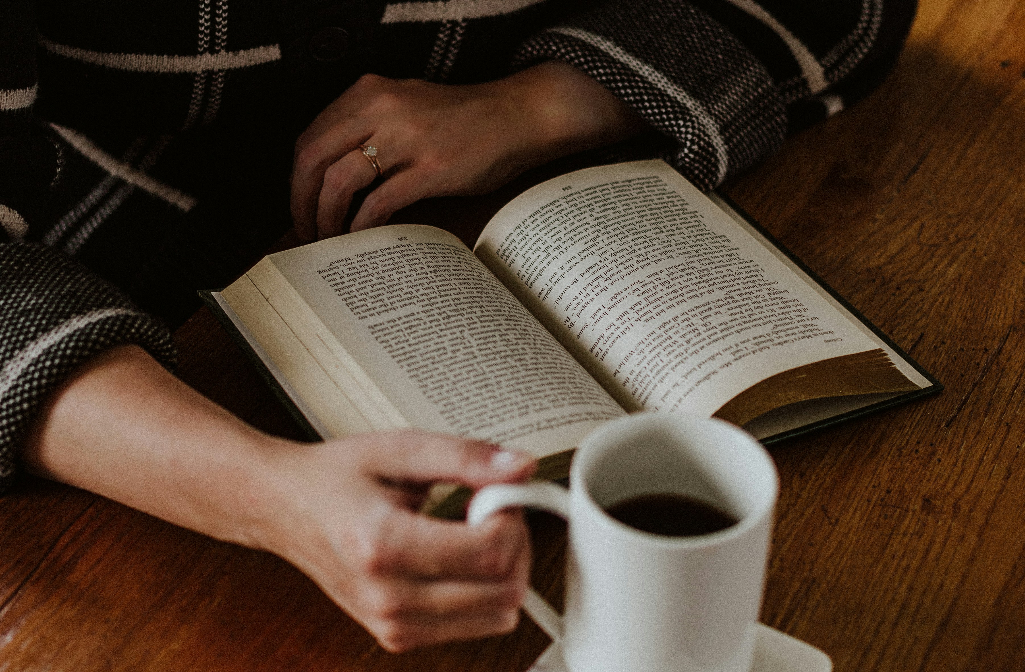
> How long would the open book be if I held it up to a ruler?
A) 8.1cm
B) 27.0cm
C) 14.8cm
B
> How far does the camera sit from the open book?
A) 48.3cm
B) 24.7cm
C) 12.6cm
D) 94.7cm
A
